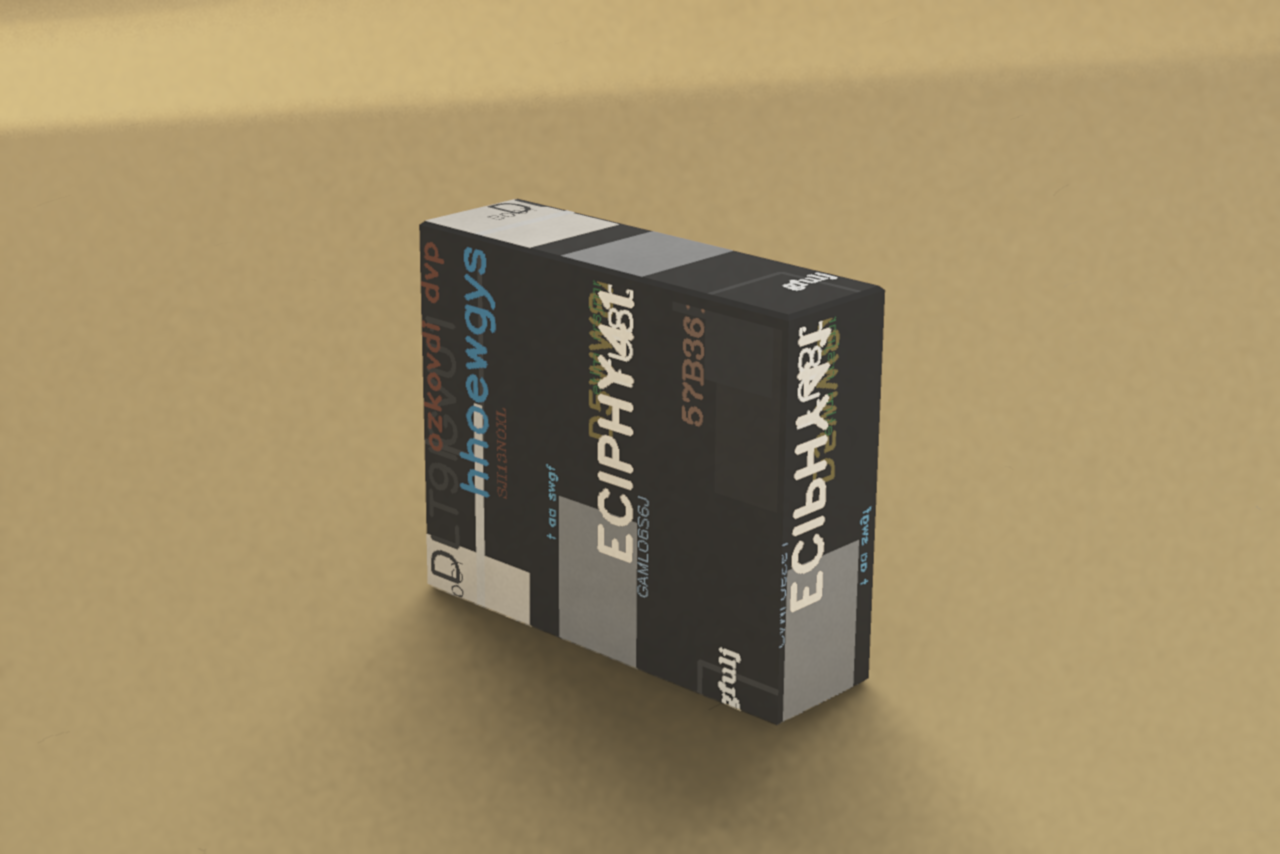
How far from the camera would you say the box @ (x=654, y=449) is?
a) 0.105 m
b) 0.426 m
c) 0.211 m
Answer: b
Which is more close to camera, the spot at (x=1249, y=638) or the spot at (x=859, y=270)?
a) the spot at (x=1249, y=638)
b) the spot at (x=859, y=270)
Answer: a
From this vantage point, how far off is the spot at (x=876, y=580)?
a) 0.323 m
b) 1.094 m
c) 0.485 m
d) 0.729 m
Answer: c
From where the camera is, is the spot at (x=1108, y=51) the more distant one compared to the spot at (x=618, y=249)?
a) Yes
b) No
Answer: a
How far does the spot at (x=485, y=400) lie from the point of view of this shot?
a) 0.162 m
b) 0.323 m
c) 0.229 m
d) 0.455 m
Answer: d
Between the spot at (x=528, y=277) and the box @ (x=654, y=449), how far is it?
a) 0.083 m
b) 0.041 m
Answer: b
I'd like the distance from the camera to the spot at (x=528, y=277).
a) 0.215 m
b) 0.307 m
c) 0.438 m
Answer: c
